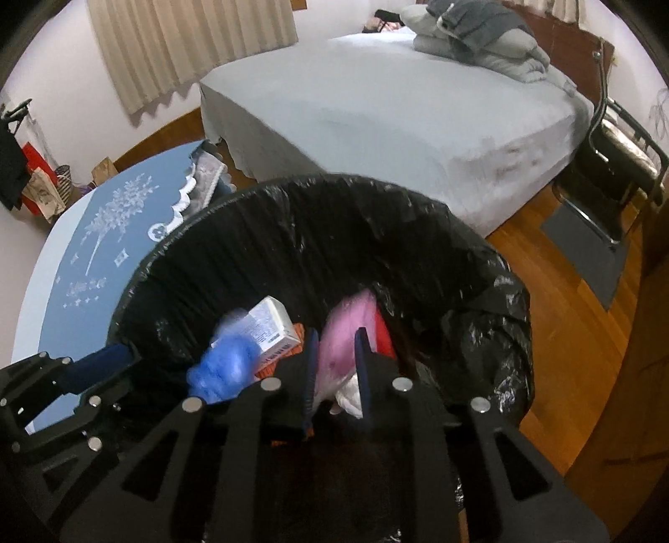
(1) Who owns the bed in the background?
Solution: I can't tell who owns the bed from a photo.
(2) Depth reading at the white carton @ (272,326), in m?
Solution: 0.250 m
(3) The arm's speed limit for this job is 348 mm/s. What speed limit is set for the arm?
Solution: 348 mm/s
(4) Quick one: depth of pixel (459,94), in m?
Solution: 0.497 m
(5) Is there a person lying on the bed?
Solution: No, nobody is there.
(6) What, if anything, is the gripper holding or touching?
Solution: It seems to have nothing clearly gripped, though a blurry pink item is right by its fingertips.
(7) How much more depth does pixel (535,282) have than pixel (425,161), in m?
Solution: 0.339 m
